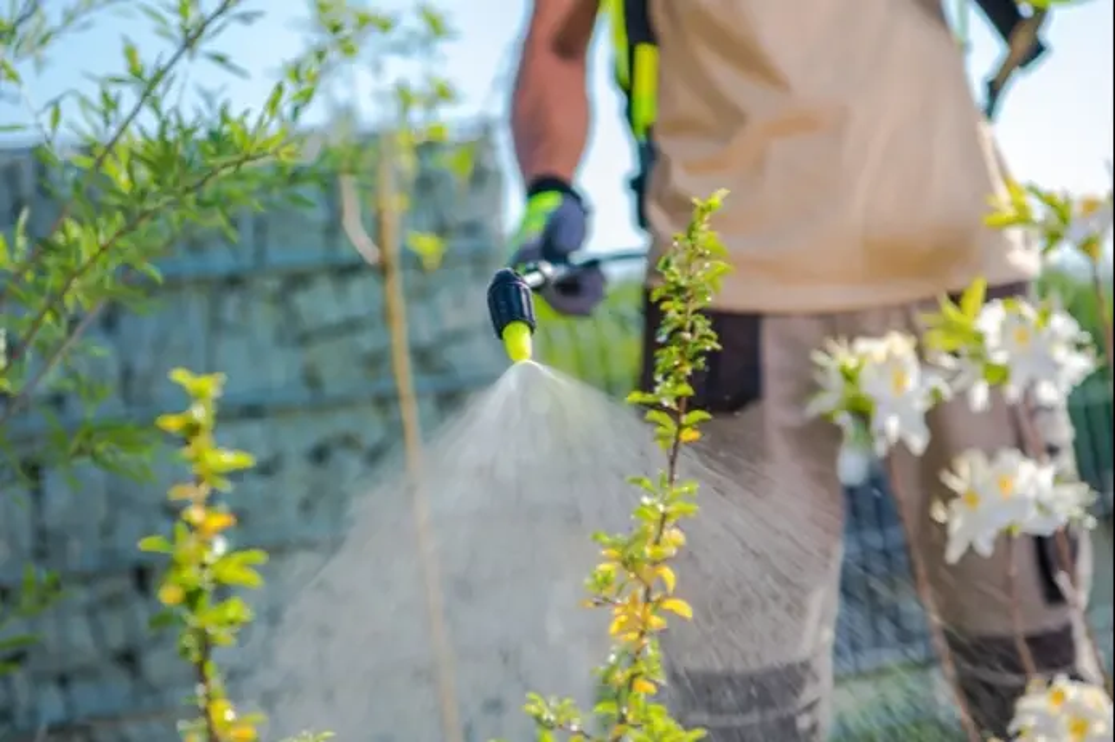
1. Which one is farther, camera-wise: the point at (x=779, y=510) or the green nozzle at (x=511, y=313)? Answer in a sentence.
Between the point at (x=779, y=510) and the green nozzle at (x=511, y=313), the object deeper in the scene is the point at (x=779, y=510).
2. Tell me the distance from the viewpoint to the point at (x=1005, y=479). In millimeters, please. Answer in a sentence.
Relative to the camera, the point at (x=1005, y=479) sits at a depth of 2257 mm.
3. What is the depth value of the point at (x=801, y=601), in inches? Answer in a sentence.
The camera sees the point at (x=801, y=601) at a depth of 90.5 in.
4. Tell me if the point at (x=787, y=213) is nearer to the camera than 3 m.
Yes.
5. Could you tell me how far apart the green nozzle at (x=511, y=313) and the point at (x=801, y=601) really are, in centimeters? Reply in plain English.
Straight-line distance, the green nozzle at (x=511, y=313) to the point at (x=801, y=601): 68.5 cm.
